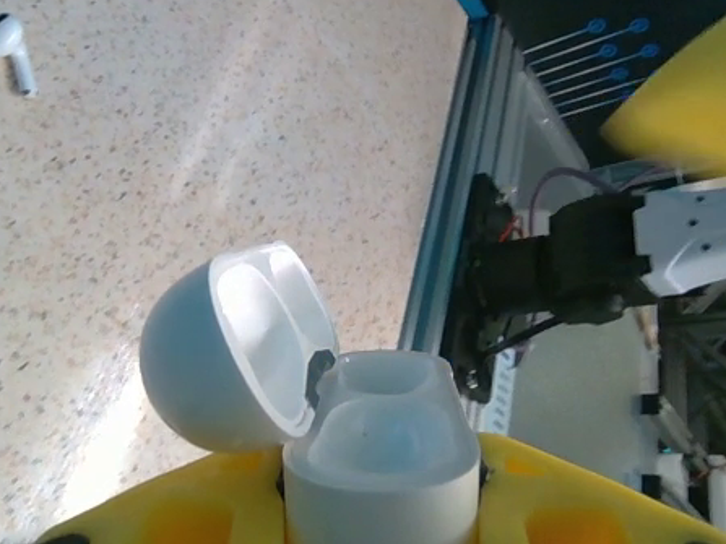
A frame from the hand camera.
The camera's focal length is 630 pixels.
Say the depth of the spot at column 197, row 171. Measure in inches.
It's roughly 12.9 inches from the lens.
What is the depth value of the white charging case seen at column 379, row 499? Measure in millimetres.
Estimated at 60 millimetres.
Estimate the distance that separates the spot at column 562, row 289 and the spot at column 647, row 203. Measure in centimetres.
roughly 8.4 centimetres
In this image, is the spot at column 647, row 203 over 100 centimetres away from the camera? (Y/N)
N
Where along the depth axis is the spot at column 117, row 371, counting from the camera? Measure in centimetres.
I'd estimate 28.0 centimetres.
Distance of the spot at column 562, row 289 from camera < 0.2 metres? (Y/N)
N
